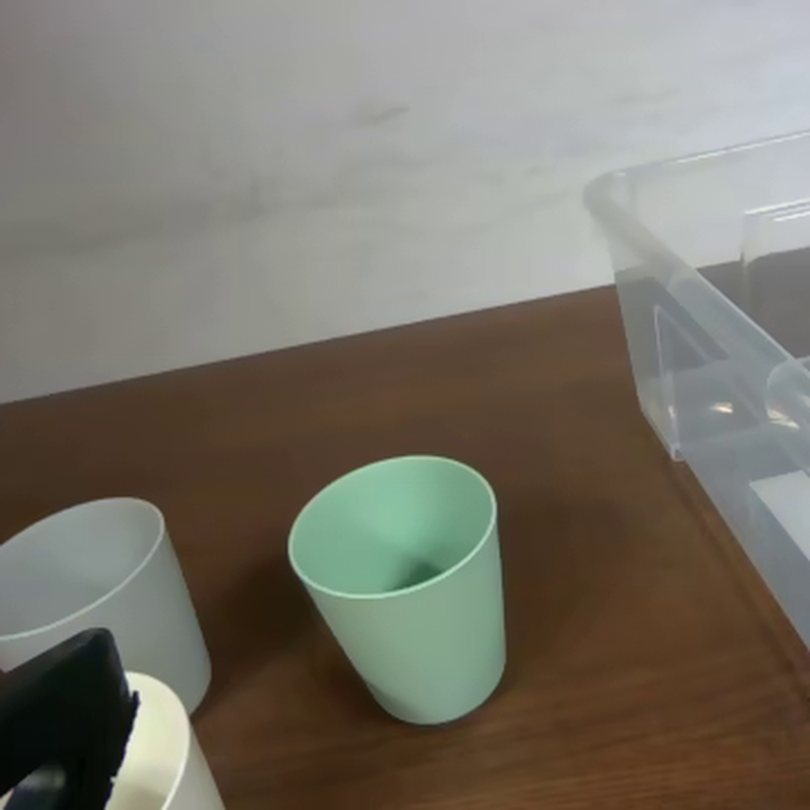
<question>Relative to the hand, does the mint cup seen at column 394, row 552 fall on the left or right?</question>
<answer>To bring the tool in line with the mint cup seen at column 394, row 552, nudge it left.</answer>
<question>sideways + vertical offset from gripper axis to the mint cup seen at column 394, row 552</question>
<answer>Aligning the claw with the mint cup seen at column 394, row 552 in the gripper's own frame takes 1.5 inches left and 4.8 inches down.</answer>
